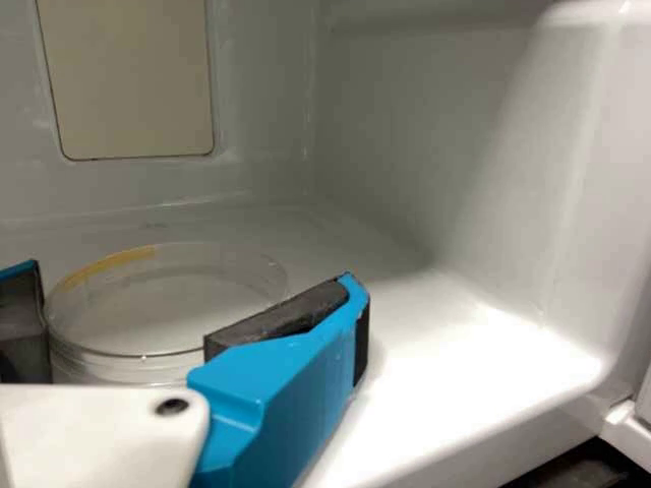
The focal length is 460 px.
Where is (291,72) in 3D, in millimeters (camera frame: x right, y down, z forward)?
(-24, -132, 362)

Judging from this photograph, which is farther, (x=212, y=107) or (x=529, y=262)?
(x=212, y=107)

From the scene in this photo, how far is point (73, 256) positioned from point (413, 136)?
0.681 feet

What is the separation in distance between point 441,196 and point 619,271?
0.099m

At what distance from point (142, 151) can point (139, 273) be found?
0.141m

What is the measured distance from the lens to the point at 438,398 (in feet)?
0.522

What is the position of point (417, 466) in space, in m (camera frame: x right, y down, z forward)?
(0.028, 0.066, 0.135)

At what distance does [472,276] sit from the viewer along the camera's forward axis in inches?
9.06

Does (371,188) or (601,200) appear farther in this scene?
(371,188)

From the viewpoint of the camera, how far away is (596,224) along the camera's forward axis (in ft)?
0.545

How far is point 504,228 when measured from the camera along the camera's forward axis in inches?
8.14

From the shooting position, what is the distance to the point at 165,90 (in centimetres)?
32.8

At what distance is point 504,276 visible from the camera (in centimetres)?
21.1

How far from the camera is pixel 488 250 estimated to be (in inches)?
8.56

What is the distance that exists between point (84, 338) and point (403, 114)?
20.0 centimetres

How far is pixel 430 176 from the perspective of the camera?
0.252 meters

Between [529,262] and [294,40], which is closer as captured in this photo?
[529,262]

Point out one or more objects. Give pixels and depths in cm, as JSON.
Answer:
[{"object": "dish", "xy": [143, 310], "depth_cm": 20.2}, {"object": "incubator", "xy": [427, 153], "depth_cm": 25.2}, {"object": "beige panel", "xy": [127, 76], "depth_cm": 31.5}]
